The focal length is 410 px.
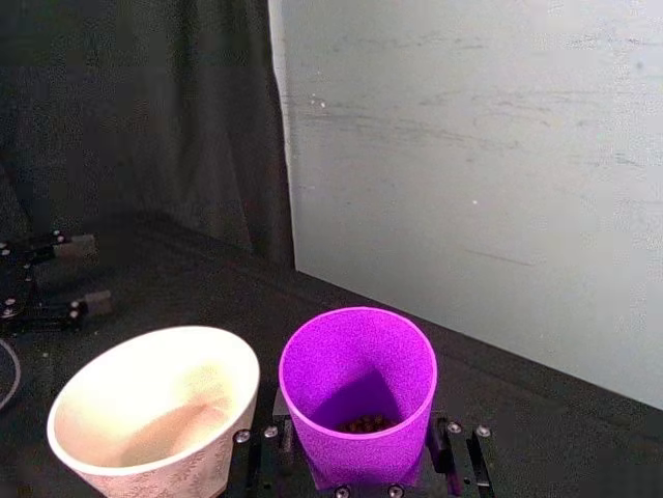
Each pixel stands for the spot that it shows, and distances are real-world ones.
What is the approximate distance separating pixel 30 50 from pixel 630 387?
43.42 inches

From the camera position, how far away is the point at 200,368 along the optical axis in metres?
0.337

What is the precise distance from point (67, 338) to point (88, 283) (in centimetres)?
13.6

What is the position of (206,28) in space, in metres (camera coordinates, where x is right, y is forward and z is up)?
(-0.232, 0.760, 0.414)

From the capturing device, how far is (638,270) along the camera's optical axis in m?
0.569

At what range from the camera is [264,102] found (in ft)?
2.690

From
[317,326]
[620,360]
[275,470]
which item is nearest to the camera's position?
[275,470]

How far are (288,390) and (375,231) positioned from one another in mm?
701

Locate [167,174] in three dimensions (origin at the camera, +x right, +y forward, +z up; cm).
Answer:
(-33.7, 84.0, 15.4)

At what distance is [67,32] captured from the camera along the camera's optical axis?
679 millimetres

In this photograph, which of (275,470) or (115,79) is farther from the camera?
(115,79)

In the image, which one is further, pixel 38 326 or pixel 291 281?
pixel 291 281

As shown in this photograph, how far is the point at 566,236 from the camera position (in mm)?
611

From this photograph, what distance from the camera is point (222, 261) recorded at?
60.3 centimetres

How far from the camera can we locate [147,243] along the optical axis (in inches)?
26.80

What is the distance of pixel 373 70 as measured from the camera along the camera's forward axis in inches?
28.05

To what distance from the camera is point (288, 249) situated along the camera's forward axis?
97.1 centimetres

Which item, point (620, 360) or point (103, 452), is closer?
point (103, 452)

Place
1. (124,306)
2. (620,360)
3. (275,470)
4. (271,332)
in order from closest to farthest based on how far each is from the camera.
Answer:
1. (275,470)
2. (271,332)
3. (124,306)
4. (620,360)

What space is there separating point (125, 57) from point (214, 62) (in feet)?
0.515

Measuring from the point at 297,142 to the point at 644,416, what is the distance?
737 mm

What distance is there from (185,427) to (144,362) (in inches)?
2.42

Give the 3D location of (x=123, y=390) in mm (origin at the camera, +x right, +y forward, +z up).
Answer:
(-160, 314, -109)
